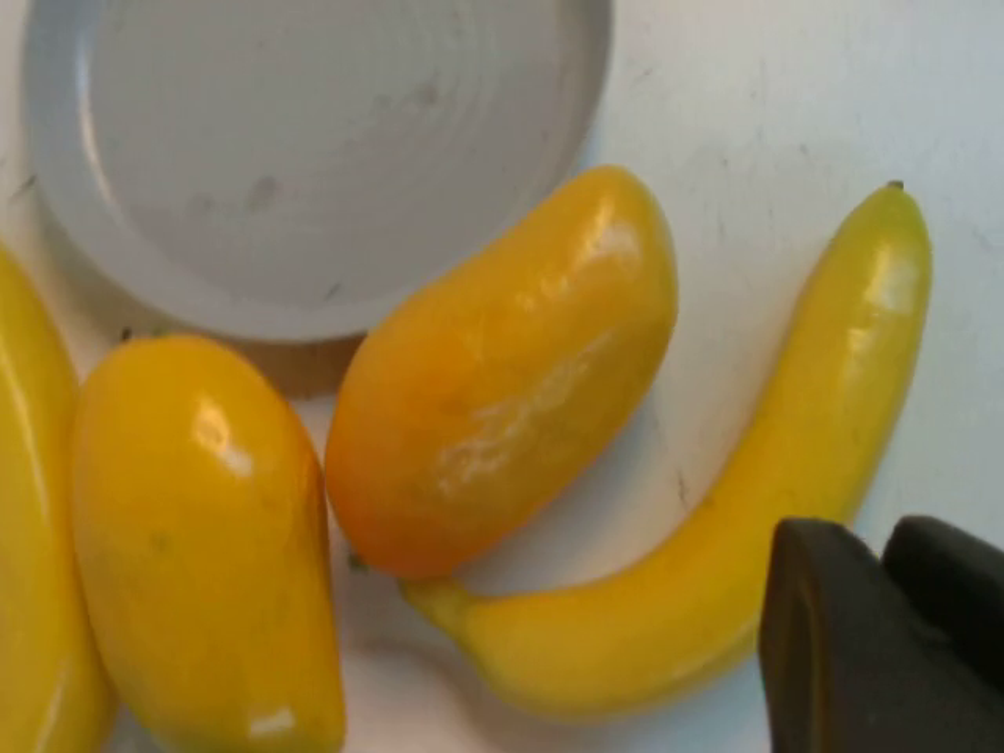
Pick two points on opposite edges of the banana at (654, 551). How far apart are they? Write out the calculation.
Actual span ~ 14.4 cm
Endpoints: (493, 685), (922, 330)
Span in the image = sqrt((922 - 493)**2 + (685 - 330)**2) = 557 px
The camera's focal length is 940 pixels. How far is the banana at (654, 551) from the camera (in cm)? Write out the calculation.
Depth = focal length * actual span / span in the image = 940 * 14.4 / 557 = 24.3 cm
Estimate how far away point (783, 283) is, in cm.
28.3
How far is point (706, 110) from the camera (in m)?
0.292
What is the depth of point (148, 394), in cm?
22.9
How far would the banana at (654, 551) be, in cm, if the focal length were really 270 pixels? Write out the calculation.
Depth = focal length * actual span / span in the image = 270 * 14.4 / 557 = 7.0 cm
